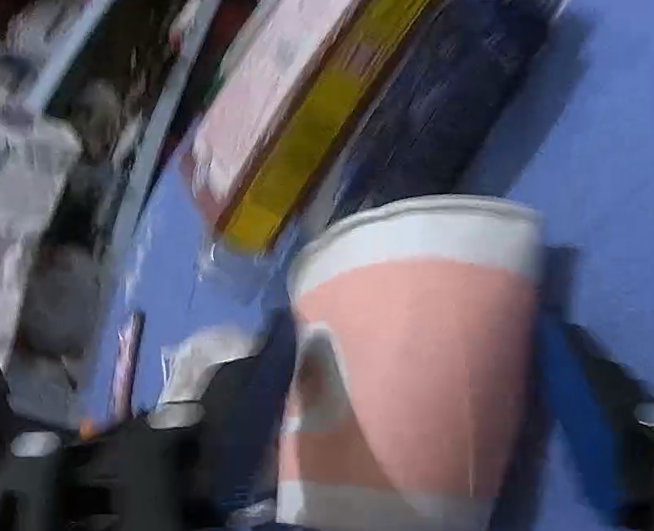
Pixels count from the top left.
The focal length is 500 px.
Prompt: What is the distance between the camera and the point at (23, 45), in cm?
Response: 119.9 cm from the camera.

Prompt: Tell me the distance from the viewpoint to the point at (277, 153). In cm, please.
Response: Approximately 14.5 cm.

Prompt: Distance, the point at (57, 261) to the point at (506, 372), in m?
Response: They're about 1.159 m apart.

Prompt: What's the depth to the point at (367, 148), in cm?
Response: I'd say 15.0 cm.

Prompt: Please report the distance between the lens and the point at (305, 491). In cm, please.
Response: Somewhere near 11.2 cm.

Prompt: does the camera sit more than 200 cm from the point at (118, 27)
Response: Nope

